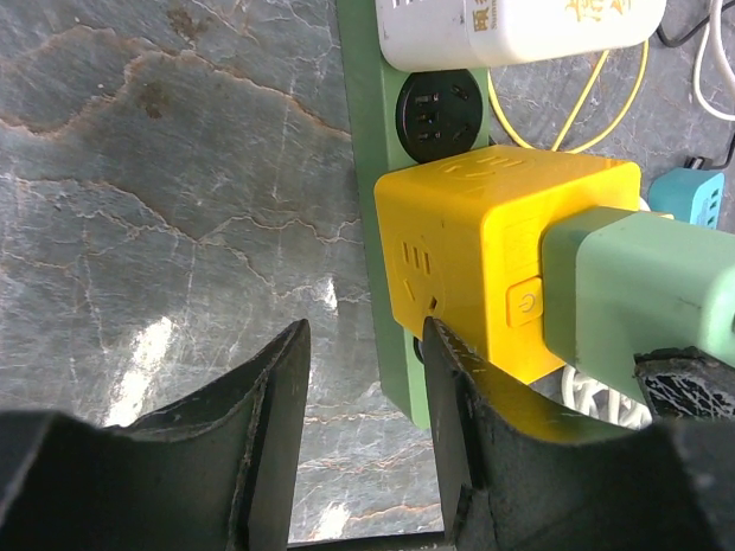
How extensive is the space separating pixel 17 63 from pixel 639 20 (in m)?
0.161

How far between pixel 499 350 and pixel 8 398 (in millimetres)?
147

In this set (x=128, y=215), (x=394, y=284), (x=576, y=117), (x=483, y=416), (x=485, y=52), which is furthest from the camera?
(x=576, y=117)

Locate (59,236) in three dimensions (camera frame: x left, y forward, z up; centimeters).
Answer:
(9.0, 13.6, 1.2)

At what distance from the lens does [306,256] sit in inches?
7.34

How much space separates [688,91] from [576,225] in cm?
30.1

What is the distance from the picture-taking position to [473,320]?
0.133 metres

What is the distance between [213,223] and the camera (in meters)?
0.161

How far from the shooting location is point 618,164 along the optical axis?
139mm

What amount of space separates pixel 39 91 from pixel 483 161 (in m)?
0.134

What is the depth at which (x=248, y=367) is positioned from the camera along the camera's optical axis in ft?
0.339

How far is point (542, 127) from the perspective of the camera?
248mm

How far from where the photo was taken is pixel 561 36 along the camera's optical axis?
0.362ft

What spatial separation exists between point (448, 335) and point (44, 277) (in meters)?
0.119

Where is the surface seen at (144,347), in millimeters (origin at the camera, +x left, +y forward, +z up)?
(77, 159, -25)

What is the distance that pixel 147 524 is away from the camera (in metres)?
0.050

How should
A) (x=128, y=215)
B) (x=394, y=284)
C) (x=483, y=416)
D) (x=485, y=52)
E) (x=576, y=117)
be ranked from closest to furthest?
1. (x=483, y=416)
2. (x=485, y=52)
3. (x=128, y=215)
4. (x=394, y=284)
5. (x=576, y=117)

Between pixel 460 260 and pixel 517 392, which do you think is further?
pixel 460 260

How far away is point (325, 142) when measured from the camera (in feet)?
0.581

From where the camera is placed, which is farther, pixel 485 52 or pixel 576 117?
pixel 576 117

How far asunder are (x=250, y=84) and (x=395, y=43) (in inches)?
1.96

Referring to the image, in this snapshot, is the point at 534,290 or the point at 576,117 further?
the point at 576,117

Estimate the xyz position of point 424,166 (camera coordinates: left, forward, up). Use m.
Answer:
(-0.021, 0.167, 0.039)
